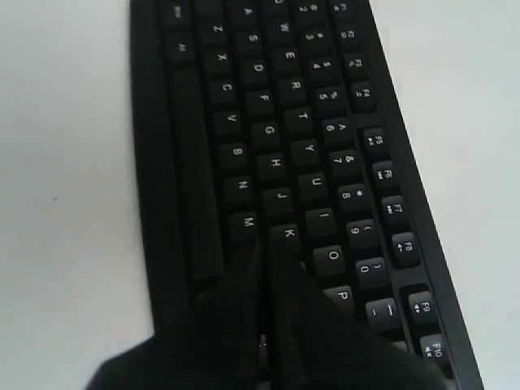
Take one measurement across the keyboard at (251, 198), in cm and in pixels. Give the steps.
Real size ≈ 14.6 cm
Edge pixels: (140, 208), (421, 184)
Apparent size = √((421 - 140)² + (208 - 184)²) = 282 px
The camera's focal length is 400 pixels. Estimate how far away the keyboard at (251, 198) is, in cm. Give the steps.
Depth = focal length · real size / apparent size = 400 · 14.6 / 282 = 20.7 cm
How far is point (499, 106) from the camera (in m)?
0.246
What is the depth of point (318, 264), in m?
0.193
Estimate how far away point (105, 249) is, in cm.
20.8
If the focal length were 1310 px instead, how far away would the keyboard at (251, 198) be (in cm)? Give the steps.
Depth = focal length · real size / apparent size = 1310 · 14.6 / 282 = 67.8 cm
